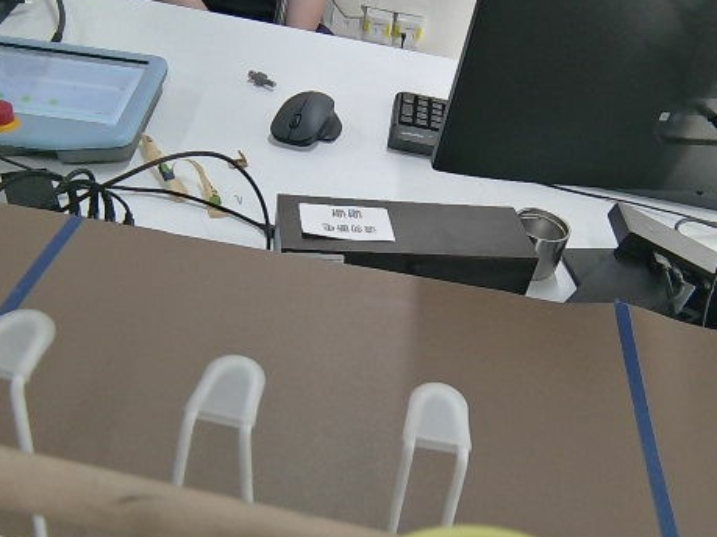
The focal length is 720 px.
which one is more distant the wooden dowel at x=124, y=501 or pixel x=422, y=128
pixel x=422, y=128
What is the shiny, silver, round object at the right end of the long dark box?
A metal cup
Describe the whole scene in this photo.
A white desk holds a computer mouse, part of a keypad, a monitor, a long dark box, cables and a light blue device with a screen. In front of it is a brown board with blue tape strips and white looped hooks, with a wooden rod crossing the lower left. Part of a person is visible at the top edge.
